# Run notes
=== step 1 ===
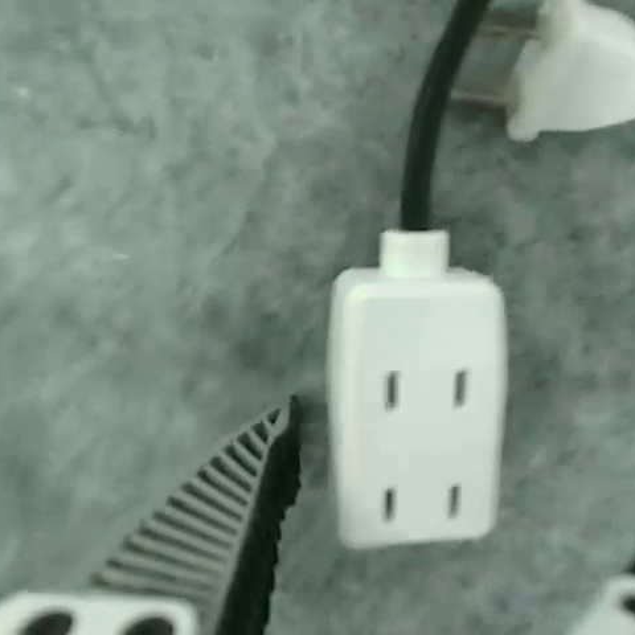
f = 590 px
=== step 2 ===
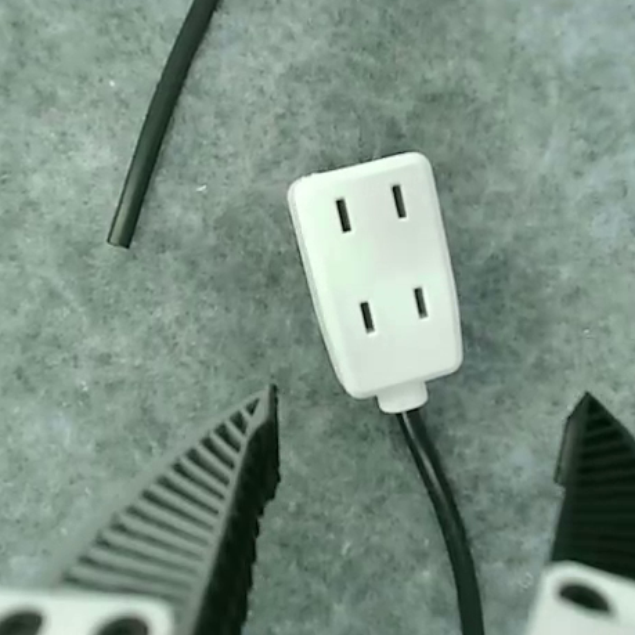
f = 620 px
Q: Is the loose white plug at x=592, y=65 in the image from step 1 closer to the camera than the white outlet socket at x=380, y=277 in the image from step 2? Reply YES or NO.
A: YES
